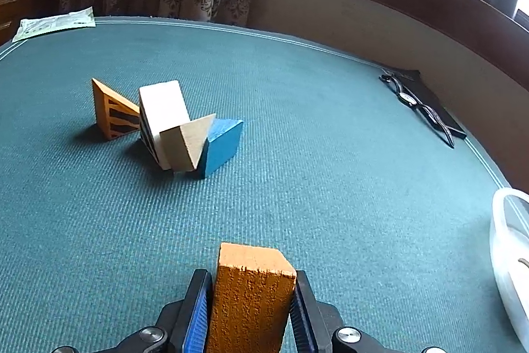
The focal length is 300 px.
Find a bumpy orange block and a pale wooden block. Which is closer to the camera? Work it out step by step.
Bumpy orange block: at (256, 279), depth ≈ 10.4 cm
Pale wooden block: at (184, 141), depth ≈ 16.7 cm
Compare the depths: 10.4 < 16.7
Closer to the camera: bumpy orange block
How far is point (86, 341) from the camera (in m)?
0.11
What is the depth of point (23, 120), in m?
0.20
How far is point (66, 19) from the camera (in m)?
0.38
